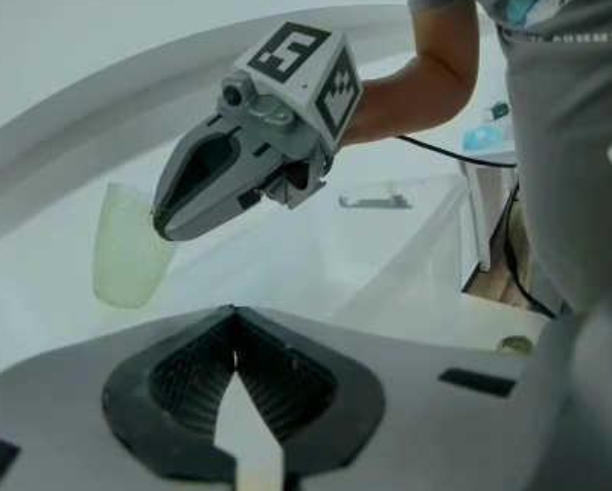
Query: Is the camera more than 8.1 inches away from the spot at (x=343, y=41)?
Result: no
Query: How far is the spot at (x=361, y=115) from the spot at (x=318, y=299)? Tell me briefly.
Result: Best guess: 21.9 inches.
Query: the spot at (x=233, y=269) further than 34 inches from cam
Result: no
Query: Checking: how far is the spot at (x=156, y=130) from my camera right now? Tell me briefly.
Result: Looks like 15.1 inches.
